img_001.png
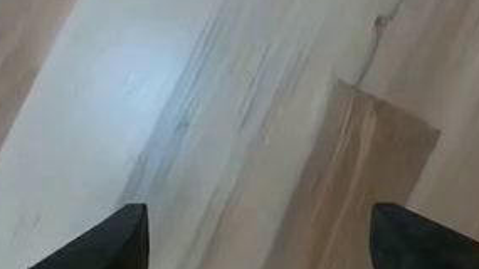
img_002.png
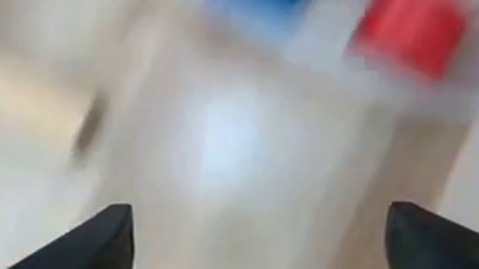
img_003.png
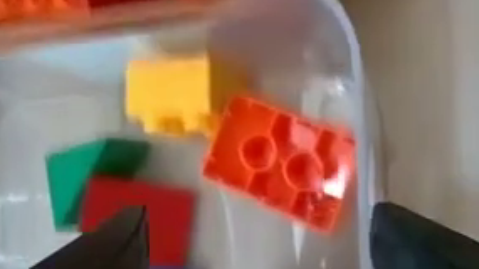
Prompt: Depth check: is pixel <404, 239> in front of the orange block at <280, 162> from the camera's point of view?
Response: yes

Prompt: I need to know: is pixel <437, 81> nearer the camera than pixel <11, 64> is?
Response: yes

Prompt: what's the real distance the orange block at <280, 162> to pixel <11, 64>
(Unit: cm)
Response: 13.1

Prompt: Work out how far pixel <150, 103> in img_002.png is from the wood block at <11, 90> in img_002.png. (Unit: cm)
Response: 6.1

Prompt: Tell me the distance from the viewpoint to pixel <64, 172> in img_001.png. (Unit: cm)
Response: 18.3

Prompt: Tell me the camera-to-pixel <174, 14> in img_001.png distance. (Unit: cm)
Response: 18.5

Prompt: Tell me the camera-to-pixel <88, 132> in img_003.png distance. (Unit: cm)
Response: 23.5

